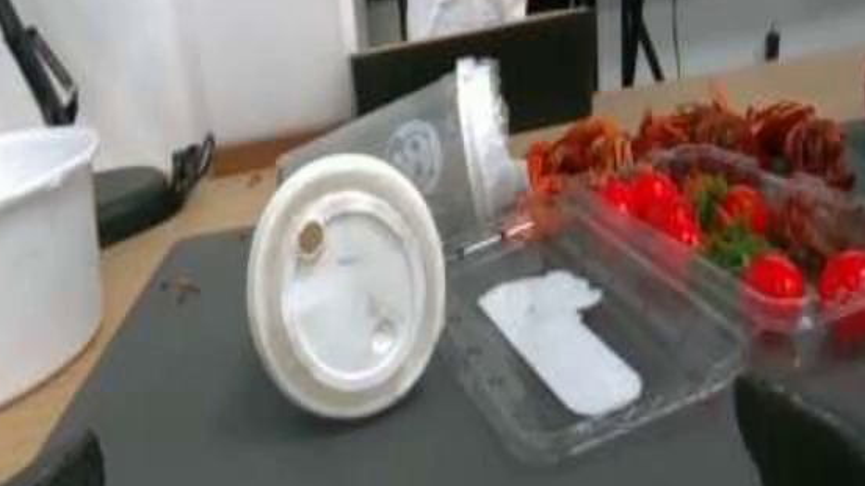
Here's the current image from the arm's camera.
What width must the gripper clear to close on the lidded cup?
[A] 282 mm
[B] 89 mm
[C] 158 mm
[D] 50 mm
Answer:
[B] 89 mm
